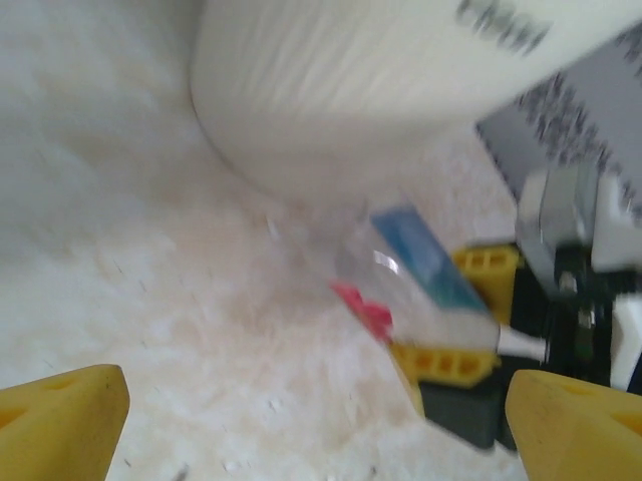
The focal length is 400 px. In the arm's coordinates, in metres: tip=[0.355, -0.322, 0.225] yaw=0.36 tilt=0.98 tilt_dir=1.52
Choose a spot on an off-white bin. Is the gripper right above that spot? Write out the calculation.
Off-white bin: at (317, 92)
Spot straight below the gripper: (155, 404)
Error right in the image ≈ 0.043 m
Error up in the image ≈ 0.173 m
Image right, in the arm's axes = (cos(yaw), sin(yaw)) = (cos(0.36), sin(0.36)) = (0.936, 0.352)
Image up, in the arm's axes = (-sin(yaw), cos(yaw)) = (-0.352, 0.936)
Move = error right · image right + error up · image up = 0.043 · (0.936, 0.352) + 0.173 · (-0.352, 0.936) = (-0.021, 0.177) m
Goal = tip + move = (0.355, -0.322) + (-0.021, 0.177) = (0.334, -0.145) m
Distance to move = √((-0.021)² + 0.177²) = 0.178 m
Lined up (within 0.02 m)? 0.178 ≥ 0.02, so no
